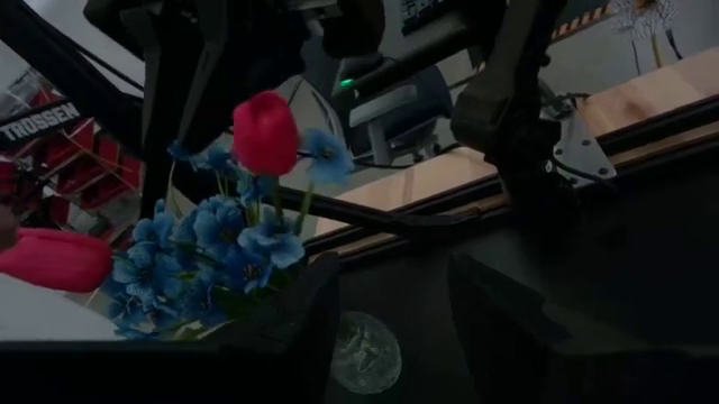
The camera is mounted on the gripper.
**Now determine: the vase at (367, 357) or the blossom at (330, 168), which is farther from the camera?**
the vase

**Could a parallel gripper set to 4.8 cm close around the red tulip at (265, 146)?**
yes

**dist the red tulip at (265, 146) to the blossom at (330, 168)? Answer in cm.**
4.0 cm

